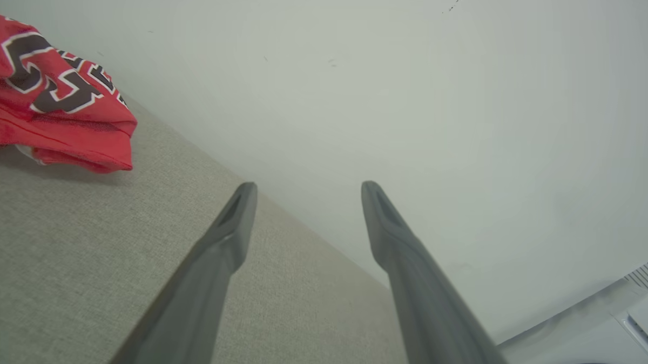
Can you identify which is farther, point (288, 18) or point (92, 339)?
point (288, 18)

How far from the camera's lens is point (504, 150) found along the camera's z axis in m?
0.682

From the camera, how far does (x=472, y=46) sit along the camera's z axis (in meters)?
0.559

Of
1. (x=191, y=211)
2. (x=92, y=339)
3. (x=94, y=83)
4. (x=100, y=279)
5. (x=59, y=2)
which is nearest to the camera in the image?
(x=92, y=339)

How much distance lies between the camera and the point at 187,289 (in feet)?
0.208

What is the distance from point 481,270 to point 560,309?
498 millimetres

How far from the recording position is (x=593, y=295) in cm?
97.4

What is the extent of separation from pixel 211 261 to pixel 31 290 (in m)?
0.189

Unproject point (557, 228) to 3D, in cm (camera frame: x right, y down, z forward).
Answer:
(74.4, 15.0, 83.1)

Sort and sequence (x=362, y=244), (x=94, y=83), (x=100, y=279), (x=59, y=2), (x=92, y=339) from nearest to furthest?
(x=92, y=339), (x=100, y=279), (x=94, y=83), (x=59, y=2), (x=362, y=244)

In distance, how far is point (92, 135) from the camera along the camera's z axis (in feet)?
0.744

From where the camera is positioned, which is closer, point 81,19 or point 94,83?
point 94,83

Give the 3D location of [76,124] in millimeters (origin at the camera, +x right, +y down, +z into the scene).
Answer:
(-219, -51, 221)

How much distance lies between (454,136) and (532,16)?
11.68 inches

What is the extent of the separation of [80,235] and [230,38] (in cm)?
45.3

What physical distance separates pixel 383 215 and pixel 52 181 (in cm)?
28.1

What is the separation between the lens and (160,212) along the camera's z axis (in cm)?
27.5

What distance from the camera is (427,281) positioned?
65 millimetres

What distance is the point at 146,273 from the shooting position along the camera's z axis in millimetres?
224

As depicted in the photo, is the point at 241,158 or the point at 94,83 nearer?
the point at 94,83

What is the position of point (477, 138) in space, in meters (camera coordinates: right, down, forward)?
(0.387, -0.109, 0.661)

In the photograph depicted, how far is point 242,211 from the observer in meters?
0.088

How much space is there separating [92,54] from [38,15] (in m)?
0.121
